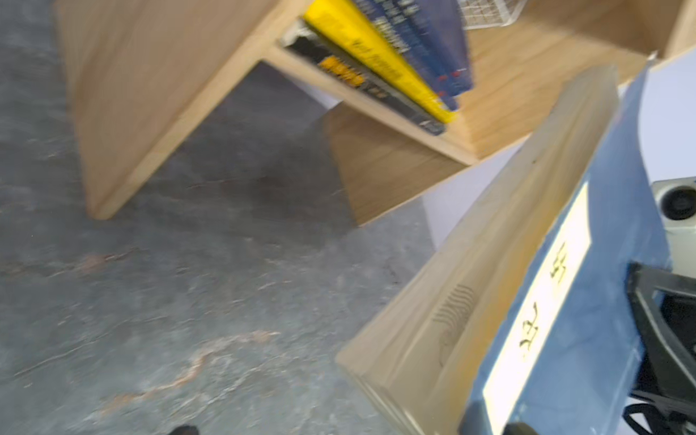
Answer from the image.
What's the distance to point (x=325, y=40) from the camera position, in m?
The camera is 0.195 m from point (x=325, y=40).
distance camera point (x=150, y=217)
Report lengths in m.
Somewhere near 0.324 m.
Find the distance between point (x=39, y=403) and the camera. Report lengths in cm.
I'd say 21.6 cm.
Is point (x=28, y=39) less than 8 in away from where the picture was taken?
No
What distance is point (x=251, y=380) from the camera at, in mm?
Around 337 mm.
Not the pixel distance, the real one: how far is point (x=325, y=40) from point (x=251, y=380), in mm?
approx 286 mm
